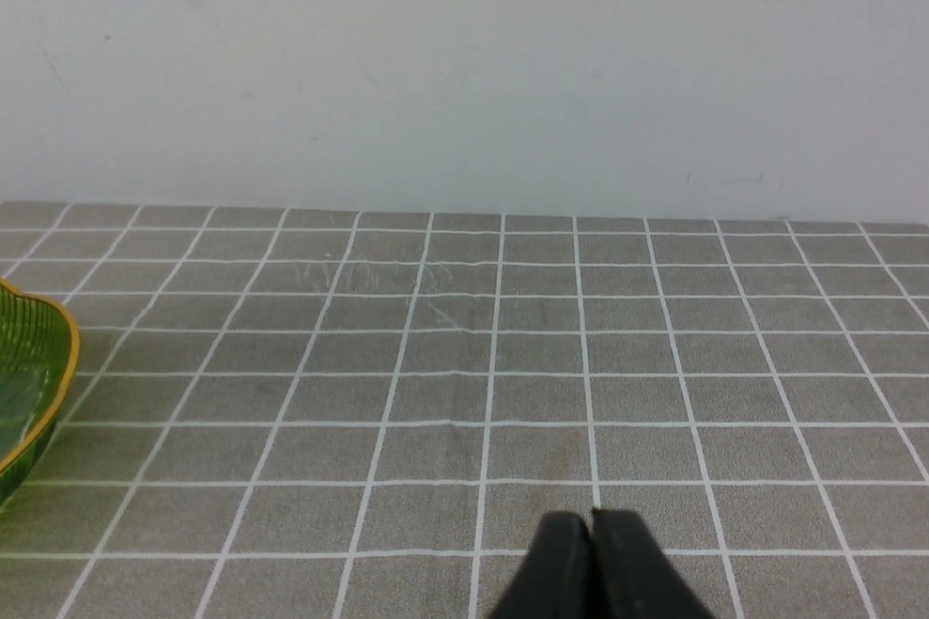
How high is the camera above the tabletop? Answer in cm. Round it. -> 27 centimeters
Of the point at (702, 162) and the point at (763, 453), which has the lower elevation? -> the point at (763, 453)
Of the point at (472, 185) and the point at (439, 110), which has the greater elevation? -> the point at (439, 110)
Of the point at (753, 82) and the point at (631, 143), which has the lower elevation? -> the point at (631, 143)
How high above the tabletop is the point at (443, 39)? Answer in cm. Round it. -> 12 centimeters
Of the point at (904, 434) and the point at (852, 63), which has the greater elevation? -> the point at (852, 63)
